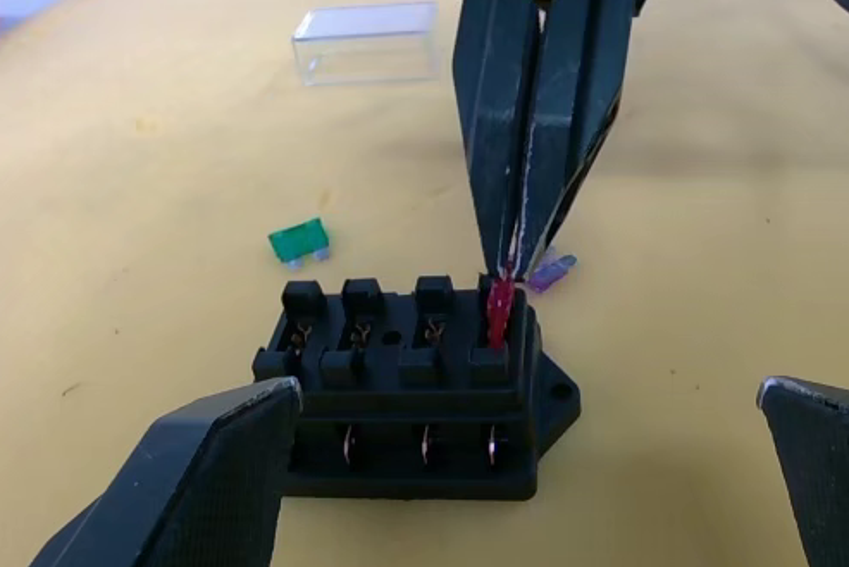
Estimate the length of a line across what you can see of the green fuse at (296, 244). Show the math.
Real span ≈ 1.9 cm
Endpoints: (274, 252), (328, 234)
Span in pixels = sqrt((328 - 274)^2 + (252 - 234)^2) = 57 px
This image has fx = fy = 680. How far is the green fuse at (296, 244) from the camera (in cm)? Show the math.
Depth = focal length * real span / span in pixels = 680 * 1.9 / 57 = 22.7 cm
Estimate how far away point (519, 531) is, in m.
0.143
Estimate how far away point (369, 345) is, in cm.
15.7
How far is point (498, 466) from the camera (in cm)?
14.9
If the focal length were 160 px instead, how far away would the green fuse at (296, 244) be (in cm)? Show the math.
Depth = focal length * real span / span in pixels = 160 * 1.9 / 57 = 5.3 cm
